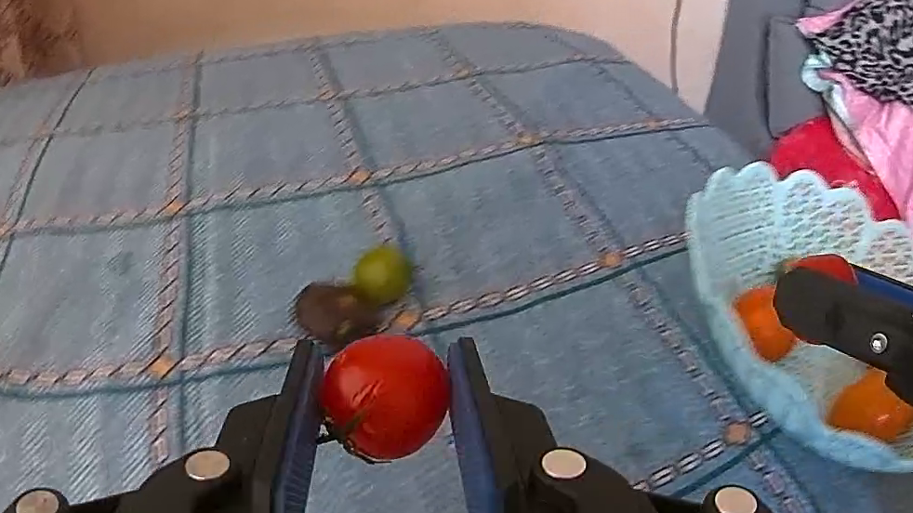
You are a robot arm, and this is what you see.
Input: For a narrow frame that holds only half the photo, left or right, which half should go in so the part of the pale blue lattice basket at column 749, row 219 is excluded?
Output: Left
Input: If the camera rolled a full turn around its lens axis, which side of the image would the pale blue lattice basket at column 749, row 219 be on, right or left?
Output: Right
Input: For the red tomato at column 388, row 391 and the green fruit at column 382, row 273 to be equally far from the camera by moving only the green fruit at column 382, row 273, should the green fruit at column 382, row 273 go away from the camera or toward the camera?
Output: Toward the camera
